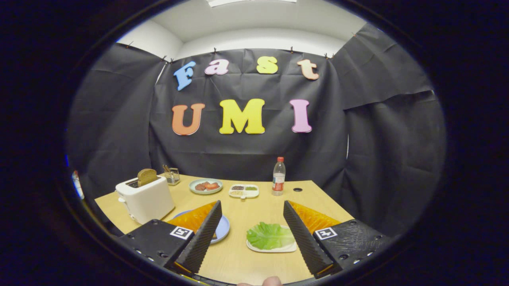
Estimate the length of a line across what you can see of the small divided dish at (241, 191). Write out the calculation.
Physical span ≈ 16.9 cm
Edges: (228, 191), (259, 192)
Span in pixels = sqrt((259 - 228)^2 + (192 - 191)^2) = 31 px
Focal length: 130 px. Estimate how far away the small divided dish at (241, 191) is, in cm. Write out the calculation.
Distance = focal length * physical span / span in pixels = 130 * 16.9 / 31 = 70.9 cm
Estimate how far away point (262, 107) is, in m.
0.980
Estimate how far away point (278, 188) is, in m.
0.624
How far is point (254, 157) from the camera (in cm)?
99.2
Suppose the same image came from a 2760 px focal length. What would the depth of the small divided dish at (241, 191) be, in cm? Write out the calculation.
Distance = focal length * physical span / span in pixels = 2760 * 16.9 / 31 = 1504.6 cm
